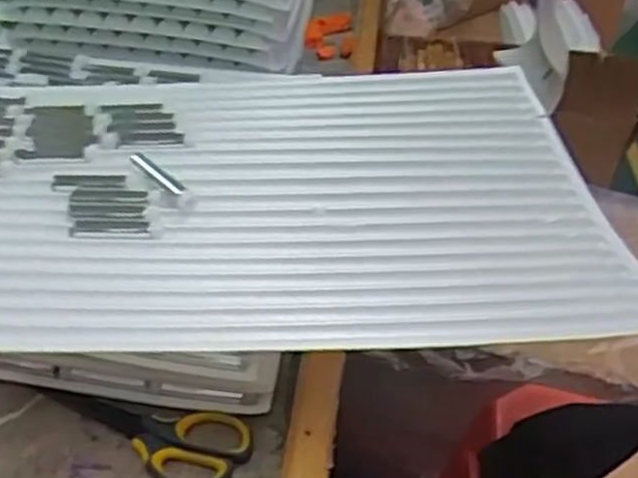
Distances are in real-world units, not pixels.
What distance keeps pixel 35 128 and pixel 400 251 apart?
30.7cm

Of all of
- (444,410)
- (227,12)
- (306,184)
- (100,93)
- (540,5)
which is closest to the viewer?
(306,184)

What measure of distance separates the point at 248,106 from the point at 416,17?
1.47 m

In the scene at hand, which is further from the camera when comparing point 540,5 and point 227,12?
point 540,5

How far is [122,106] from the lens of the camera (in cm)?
62.2

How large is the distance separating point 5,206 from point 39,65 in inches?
10.12

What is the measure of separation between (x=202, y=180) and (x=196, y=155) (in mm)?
32

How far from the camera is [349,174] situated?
583 mm

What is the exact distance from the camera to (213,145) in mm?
596

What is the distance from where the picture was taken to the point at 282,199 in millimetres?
560

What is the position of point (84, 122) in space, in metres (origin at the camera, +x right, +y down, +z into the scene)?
(-0.191, -0.095, 0.605)

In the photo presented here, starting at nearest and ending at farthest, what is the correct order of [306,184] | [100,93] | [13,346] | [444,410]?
1. [13,346]
2. [306,184]
3. [100,93]
4. [444,410]

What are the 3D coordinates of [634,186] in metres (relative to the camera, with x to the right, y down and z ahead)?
(0.831, -0.142, 2.113)

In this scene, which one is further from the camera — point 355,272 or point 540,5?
point 540,5

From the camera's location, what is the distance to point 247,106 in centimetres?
65.3

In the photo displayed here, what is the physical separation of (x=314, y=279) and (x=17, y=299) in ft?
0.60

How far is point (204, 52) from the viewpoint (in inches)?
31.94

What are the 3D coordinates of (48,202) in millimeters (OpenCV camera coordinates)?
(-193, -26, 529)

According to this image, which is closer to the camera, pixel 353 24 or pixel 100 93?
pixel 100 93

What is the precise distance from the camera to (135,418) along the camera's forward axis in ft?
1.67

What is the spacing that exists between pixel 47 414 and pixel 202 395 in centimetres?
10.6

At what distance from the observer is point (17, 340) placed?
41.4 centimetres

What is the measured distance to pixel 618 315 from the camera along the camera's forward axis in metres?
0.47
